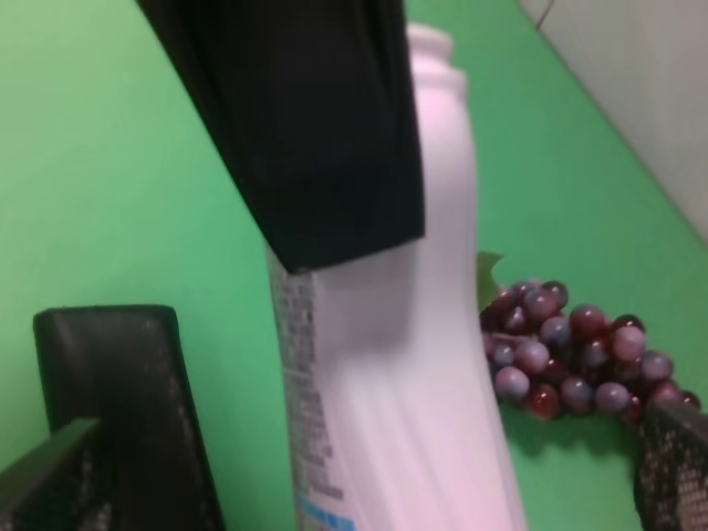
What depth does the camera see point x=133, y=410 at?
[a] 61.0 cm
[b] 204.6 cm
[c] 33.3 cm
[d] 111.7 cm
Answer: c
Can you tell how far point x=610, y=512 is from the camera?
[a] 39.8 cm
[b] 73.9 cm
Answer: a
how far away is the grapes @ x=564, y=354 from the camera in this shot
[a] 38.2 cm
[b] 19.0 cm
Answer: a
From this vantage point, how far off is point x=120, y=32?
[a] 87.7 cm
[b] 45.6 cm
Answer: b
